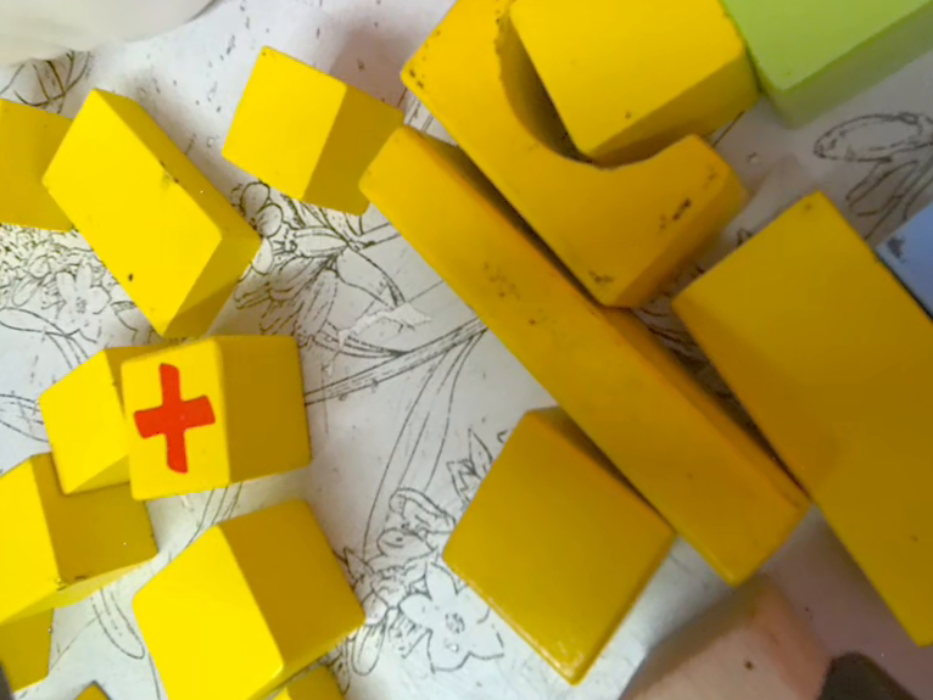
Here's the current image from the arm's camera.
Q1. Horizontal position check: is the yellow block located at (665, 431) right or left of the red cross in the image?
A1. right

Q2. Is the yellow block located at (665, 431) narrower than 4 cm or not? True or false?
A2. True

